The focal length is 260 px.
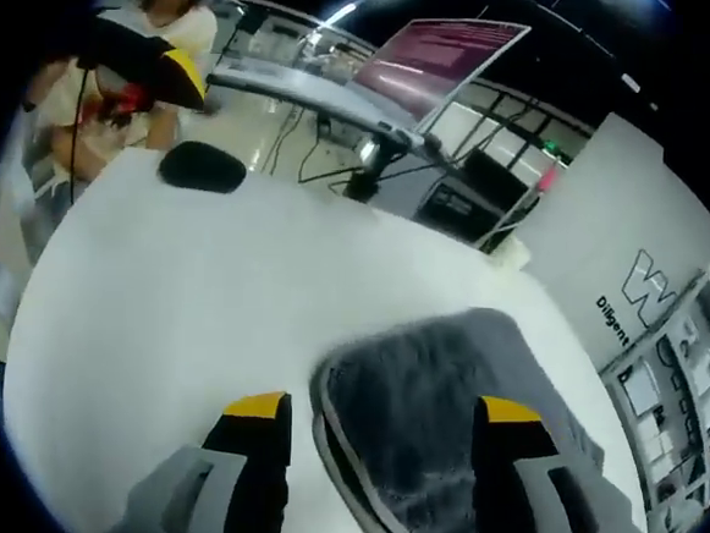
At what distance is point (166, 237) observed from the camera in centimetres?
16.4

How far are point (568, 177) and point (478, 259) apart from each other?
2335 mm

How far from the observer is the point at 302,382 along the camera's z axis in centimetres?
14.6

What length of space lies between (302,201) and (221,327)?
0.20m

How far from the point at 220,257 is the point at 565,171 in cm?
283.1

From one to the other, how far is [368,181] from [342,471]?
49.1 cm

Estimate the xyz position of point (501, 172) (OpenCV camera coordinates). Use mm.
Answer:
(1674, -1115, 2518)

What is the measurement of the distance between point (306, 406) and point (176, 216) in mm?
185

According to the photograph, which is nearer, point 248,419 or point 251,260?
point 248,419

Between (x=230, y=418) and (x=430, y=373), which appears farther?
(x=430, y=373)

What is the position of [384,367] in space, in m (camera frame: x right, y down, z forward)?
(0.020, 0.071, 0.171)

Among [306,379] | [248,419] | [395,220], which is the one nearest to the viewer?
[248,419]

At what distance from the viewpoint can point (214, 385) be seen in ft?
0.38

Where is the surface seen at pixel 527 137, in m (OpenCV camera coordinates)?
(2.338, -1.849, 2.681)

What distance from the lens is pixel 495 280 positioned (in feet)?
1.61

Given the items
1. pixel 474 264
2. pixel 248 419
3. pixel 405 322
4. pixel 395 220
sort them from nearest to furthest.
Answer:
pixel 248 419 < pixel 405 322 < pixel 395 220 < pixel 474 264

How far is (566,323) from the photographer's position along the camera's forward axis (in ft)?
2.20

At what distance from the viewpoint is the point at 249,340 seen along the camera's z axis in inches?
5.86

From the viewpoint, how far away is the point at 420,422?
150 millimetres

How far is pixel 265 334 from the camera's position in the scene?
158 mm

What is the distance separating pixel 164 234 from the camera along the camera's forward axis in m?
0.17

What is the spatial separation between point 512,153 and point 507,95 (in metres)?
1.14

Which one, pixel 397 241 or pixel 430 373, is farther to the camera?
pixel 397 241
